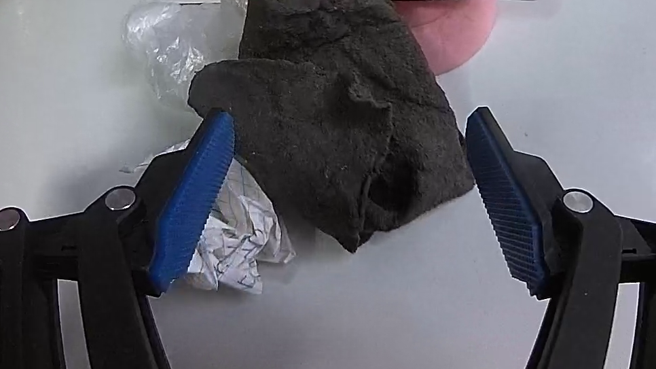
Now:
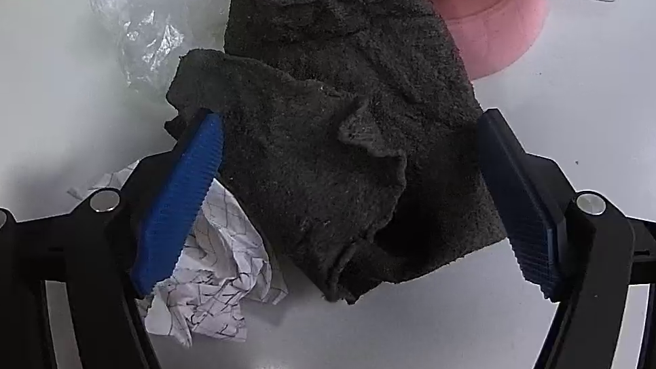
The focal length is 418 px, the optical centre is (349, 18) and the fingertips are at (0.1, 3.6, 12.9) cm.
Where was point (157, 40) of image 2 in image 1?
[183, 59]
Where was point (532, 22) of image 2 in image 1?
[482, 25]
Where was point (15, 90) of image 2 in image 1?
[49, 112]
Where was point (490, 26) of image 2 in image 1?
[444, 31]
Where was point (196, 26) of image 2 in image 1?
[213, 47]
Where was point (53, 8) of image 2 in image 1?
[81, 44]
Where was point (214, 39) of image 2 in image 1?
[227, 55]
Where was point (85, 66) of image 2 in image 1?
[115, 86]
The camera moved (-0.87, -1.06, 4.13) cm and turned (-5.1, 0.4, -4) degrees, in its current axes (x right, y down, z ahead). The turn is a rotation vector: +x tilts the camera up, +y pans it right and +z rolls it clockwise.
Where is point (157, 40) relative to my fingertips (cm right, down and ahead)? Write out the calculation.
In image 1: (183, 59)
Lens distortion: large, but it has little effect on this depth
Corrected for the turn = (183, 59) rotated by (5.1, -0.4, 4) degrees = (179, 10)
Shift in y = 10 − 40 = -30 px
Pixels from centre = 10 − 18 = -8 px
Depth = (focal length × move down − pixels from centre × move ahead) / shift = (418 × (-1.06) − (-8) × 4.13) / (-30) = (-443.08 − (-33.04)) / (-30) = -410.04 / (-30) = 13.7 cm
Right of the camera ≈ -6.8 cm
Down from the camera ≈ 0.8 cm
Offset = (right, down, depth) − fingertips = (-6.8, 0.8, 13.7) − (0.1, 3.6, 12.9) = (-6.9, -2.8, 0.8) cm
Would closing now pinch that exact spot? no
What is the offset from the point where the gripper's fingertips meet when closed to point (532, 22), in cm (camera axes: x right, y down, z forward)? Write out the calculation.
In image 1: (482, 25)
Lens distortion: too large to triangulate
Estimated depth ≈ 14.9 cm
Right of the camera ≈ 7.0 cm
Down from the camera ≈ 0.1 cm
Offset = (right, down, depth) − fingertips = (7.0, 0.1, 14.9) − (0.1, 3.6, 12.9) = (6.9, -3.5, 2.0) cm
Would closing now pinch that exact spot? no
